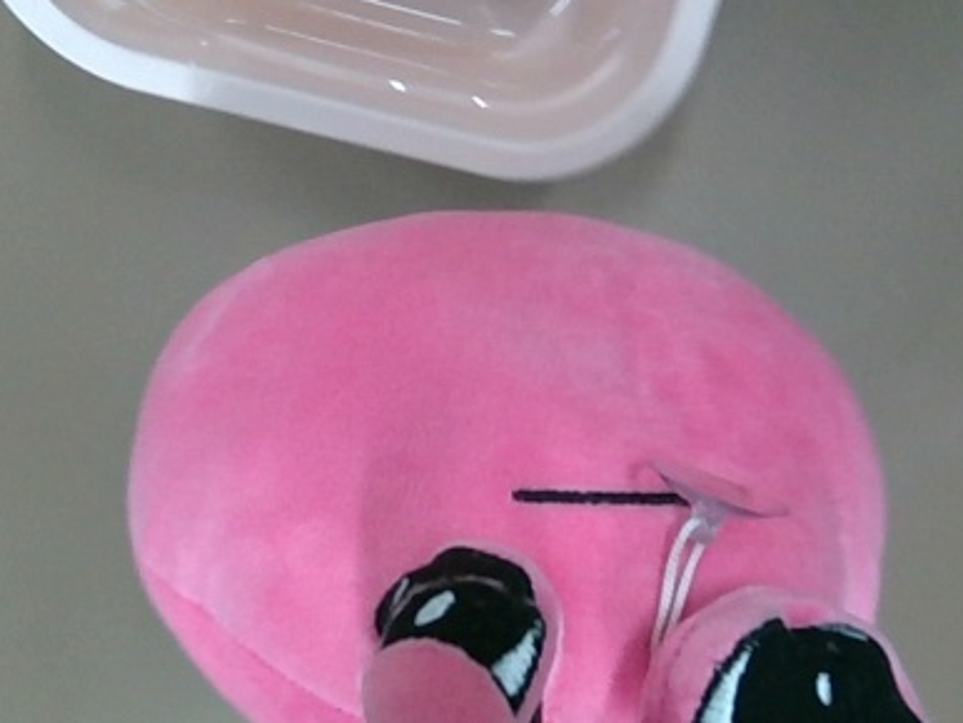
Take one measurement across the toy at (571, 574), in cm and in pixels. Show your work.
Real size ≈ 15.4 cm
Endpoints: (164, 620), (881, 540)
Apparent size = √((881 - 164)² + (620 - 540)²) = 721 px
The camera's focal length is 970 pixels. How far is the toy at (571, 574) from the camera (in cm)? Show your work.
Depth = focal length × real size / apparent size = 970 × 15.4 / 721 = 20.7 cm
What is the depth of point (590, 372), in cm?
20.4
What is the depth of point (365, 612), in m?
0.178
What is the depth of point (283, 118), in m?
0.328
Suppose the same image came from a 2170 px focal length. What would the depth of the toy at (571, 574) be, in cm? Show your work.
Depth = focal length × real size / apparent size = 2170 × 15.4 / 721 = 46.3 cm
